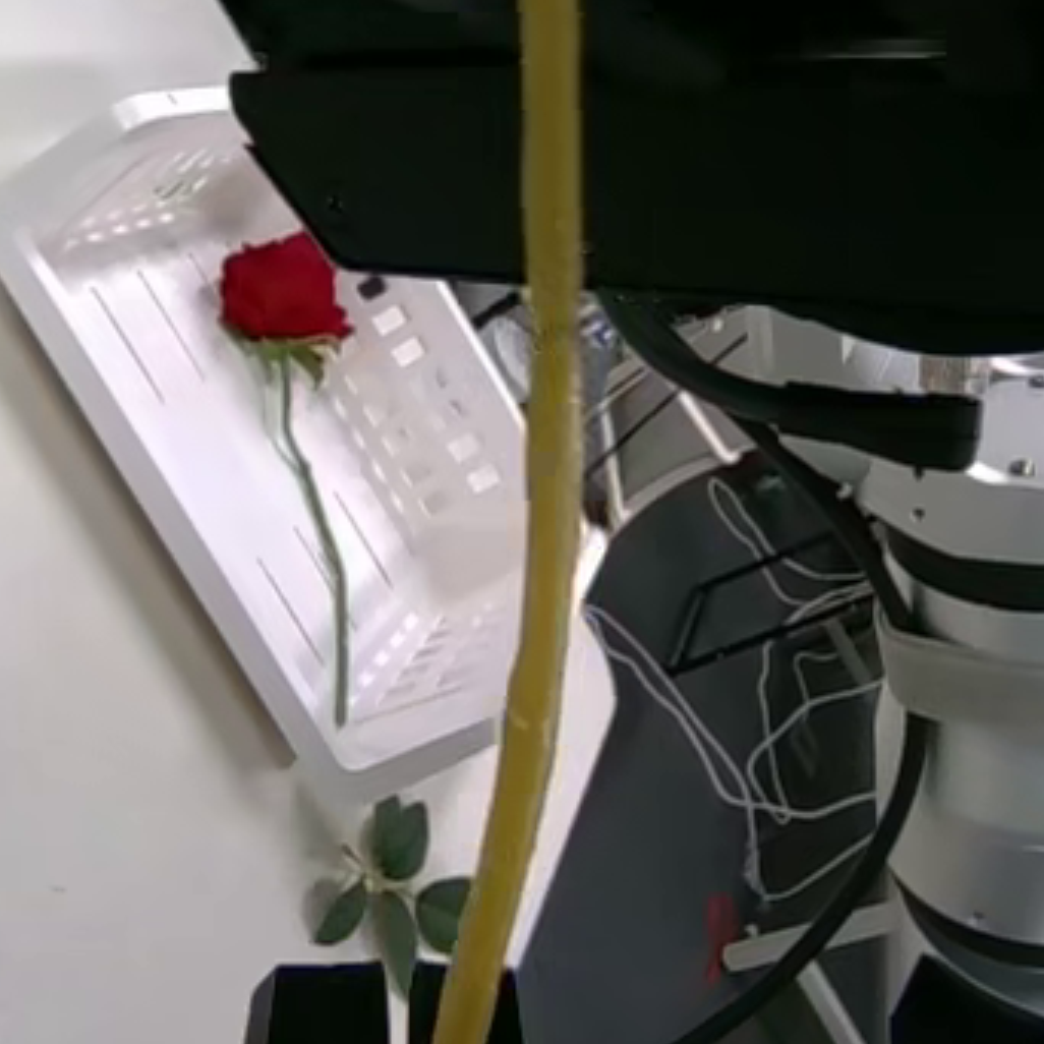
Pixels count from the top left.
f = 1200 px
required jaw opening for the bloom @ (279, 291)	7 centimeters
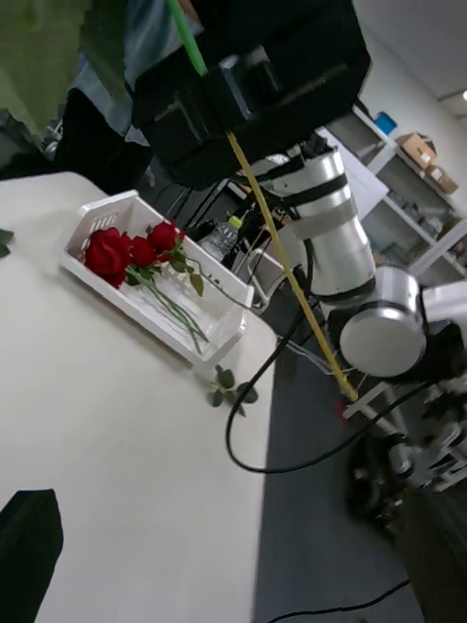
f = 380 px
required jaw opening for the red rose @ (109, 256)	8 centimeters
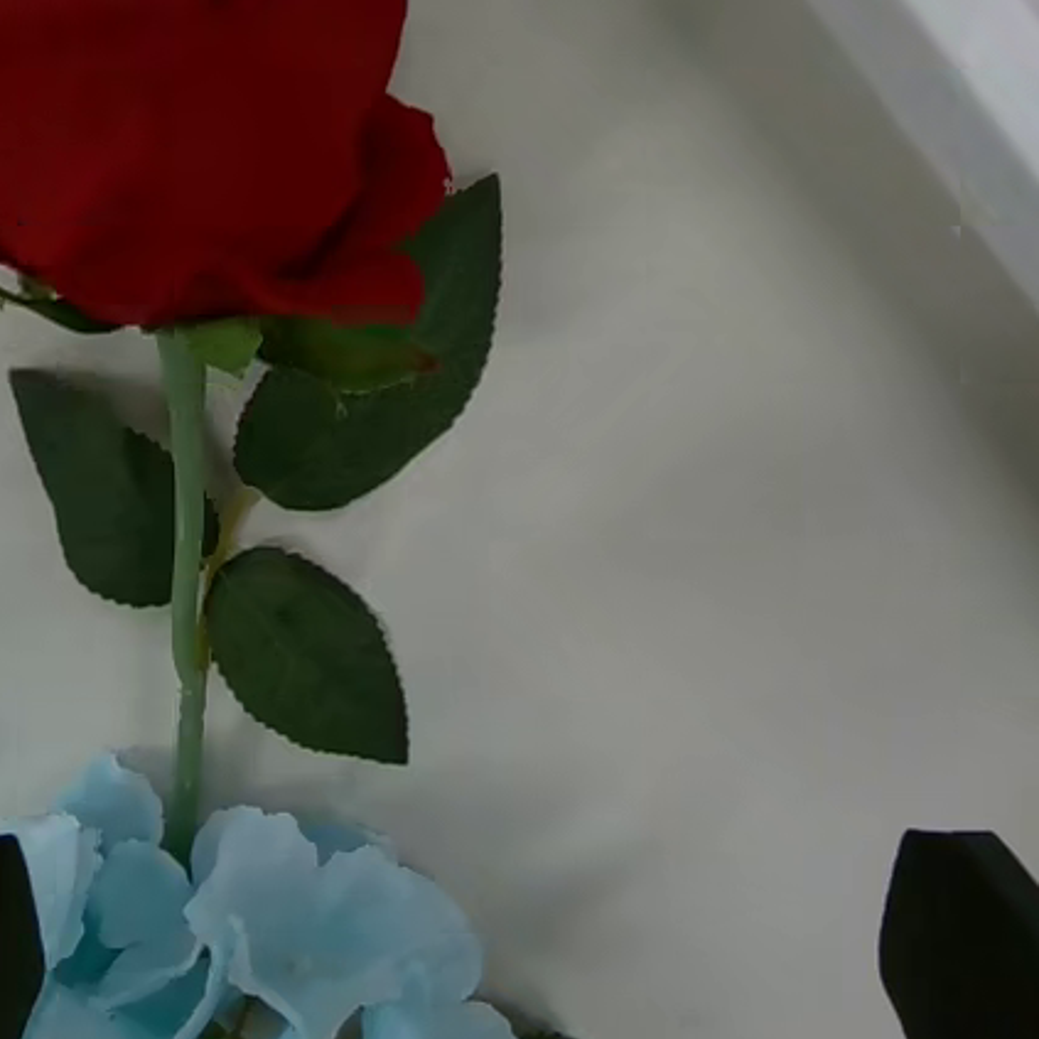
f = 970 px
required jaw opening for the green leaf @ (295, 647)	3 centimeters
